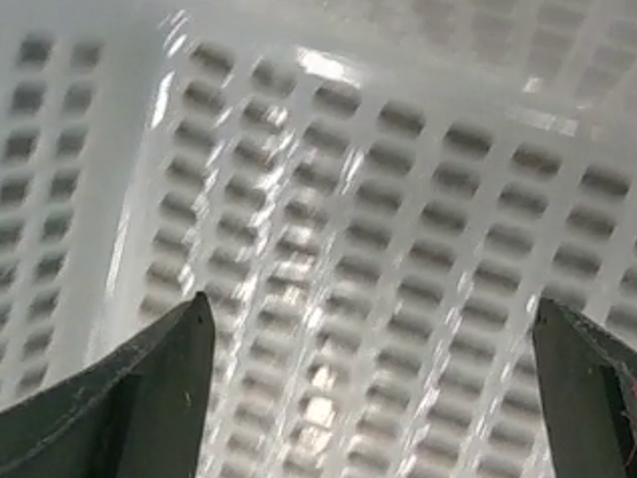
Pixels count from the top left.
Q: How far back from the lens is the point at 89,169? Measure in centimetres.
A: It's roughly 20.0 centimetres from the lens.
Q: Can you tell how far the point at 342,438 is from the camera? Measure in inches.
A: The camera is 8.1 inches from the point at 342,438.
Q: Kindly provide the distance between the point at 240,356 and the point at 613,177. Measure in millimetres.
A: About 104 millimetres apart.
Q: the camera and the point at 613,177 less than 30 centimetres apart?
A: Yes
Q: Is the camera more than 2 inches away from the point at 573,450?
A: Yes
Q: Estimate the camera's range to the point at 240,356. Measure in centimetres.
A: Approximately 20.8 centimetres.
